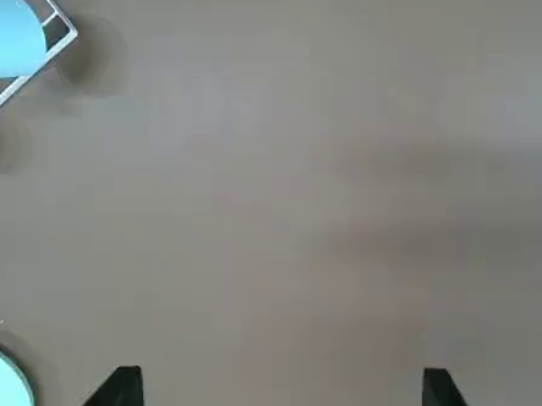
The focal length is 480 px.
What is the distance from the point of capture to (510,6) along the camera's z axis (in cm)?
50.6

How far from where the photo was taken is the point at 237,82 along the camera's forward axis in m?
0.549

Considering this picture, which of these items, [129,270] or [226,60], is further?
[129,270]

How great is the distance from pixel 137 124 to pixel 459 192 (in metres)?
0.384

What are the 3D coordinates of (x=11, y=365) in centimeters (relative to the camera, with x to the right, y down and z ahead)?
(-32.7, 20.6, 61.9)

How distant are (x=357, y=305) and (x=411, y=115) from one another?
0.772ft

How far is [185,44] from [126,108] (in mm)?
100

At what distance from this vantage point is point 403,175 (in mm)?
545

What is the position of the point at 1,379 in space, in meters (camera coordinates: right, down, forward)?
(-0.340, 0.225, 0.621)

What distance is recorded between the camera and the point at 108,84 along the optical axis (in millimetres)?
565

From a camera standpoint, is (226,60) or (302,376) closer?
(226,60)

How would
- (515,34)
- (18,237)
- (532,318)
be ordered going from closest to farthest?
(515,34) → (532,318) → (18,237)

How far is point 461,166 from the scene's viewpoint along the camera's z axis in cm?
53.7

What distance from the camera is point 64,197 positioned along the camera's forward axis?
1.937ft

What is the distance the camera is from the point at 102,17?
554 millimetres

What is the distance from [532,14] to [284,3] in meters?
0.274

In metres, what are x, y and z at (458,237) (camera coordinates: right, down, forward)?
(0.224, 0.042, 0.549)

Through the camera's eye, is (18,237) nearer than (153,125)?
No

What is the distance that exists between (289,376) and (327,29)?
42.0 cm

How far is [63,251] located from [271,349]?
28.3 centimetres

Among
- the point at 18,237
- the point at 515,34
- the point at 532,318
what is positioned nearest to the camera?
the point at 515,34

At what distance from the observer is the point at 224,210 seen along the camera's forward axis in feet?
1.879

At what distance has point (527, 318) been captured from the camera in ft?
1.820
